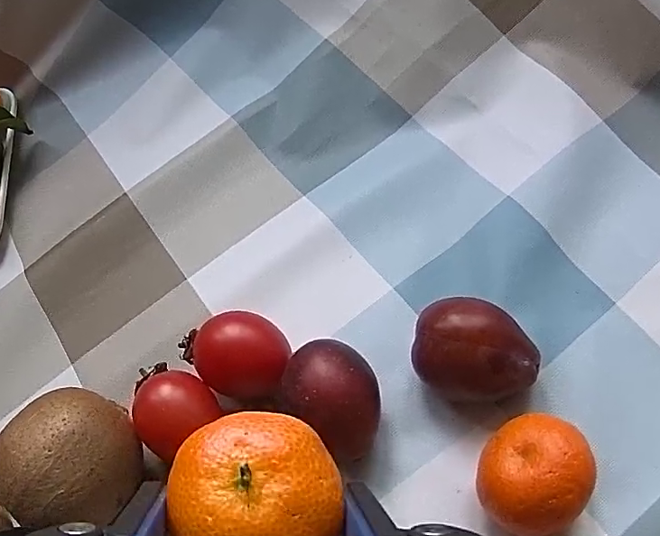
Is the spot at (602, 486) less than 10cm from the camera? Answer yes or no.
No.
In this picture, how far from the camera is the spot at (213, 91), in cm? Digits only.
33.9
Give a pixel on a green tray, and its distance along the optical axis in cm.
Green tray not visible.
